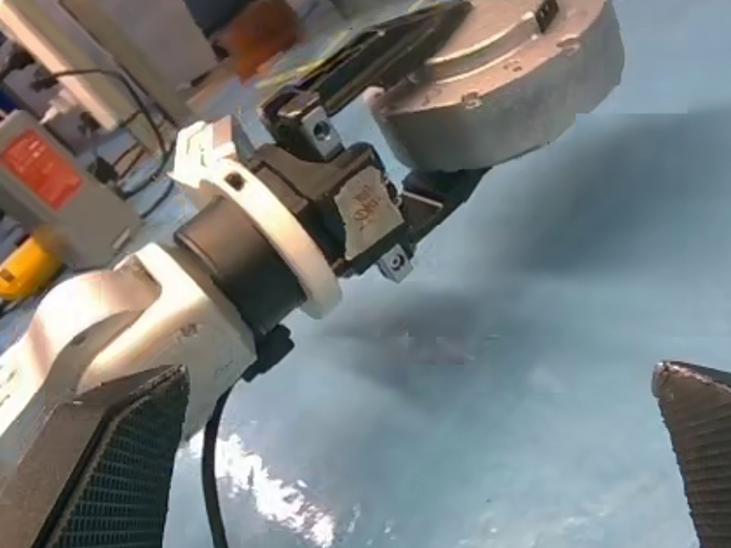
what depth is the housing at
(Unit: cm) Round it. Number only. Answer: 22
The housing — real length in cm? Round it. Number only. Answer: 8
